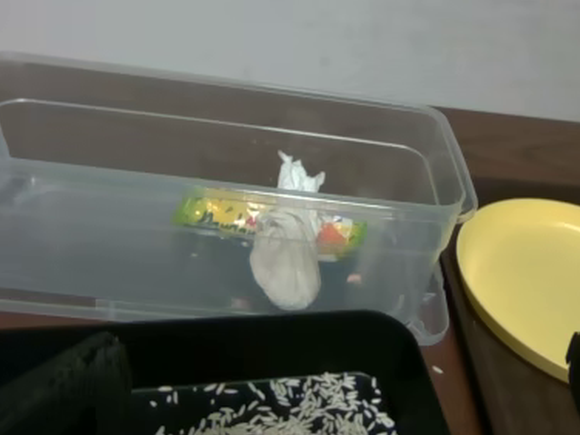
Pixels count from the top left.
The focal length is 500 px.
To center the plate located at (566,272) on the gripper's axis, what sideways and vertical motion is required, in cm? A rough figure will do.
Move 17 centimeters right and 16 centimeters down.
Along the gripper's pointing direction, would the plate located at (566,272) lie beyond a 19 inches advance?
no
